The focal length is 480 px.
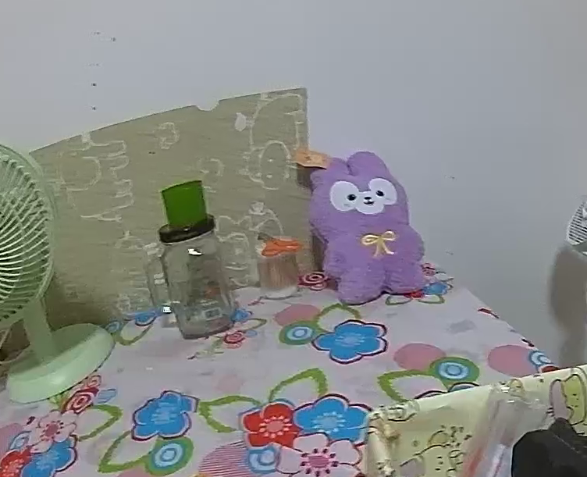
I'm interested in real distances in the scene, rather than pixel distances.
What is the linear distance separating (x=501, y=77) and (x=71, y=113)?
646 millimetres

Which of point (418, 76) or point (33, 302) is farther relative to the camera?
point (418, 76)

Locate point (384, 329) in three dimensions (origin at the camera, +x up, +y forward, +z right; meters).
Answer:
(-0.103, 0.526, 0.102)

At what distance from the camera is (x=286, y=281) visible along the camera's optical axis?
0.661m

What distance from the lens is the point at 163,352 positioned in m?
0.571

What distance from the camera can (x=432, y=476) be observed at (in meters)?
0.250

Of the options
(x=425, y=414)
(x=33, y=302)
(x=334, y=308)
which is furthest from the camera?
(x=334, y=308)

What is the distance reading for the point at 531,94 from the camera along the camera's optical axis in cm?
72.0

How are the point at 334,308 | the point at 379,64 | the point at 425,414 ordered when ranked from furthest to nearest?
the point at 379,64
the point at 334,308
the point at 425,414

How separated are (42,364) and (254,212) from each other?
0.363m

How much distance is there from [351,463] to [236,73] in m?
0.531

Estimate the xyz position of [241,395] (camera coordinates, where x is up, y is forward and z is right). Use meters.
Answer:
(-0.149, 0.453, -0.054)

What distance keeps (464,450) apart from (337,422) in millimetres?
156

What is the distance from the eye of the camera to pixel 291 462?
0.348 metres

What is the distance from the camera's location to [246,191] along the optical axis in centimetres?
70.0

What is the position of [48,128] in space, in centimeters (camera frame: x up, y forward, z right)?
(17.8, 62.3, -36.0)

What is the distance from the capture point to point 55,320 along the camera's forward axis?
2.259ft

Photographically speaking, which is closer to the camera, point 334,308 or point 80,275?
point 334,308

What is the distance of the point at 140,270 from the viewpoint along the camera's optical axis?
700 mm

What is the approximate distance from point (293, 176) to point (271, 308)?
7.79 inches

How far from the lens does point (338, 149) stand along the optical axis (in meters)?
0.705

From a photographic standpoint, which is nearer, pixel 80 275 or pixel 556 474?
pixel 556 474

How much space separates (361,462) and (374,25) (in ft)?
1.936
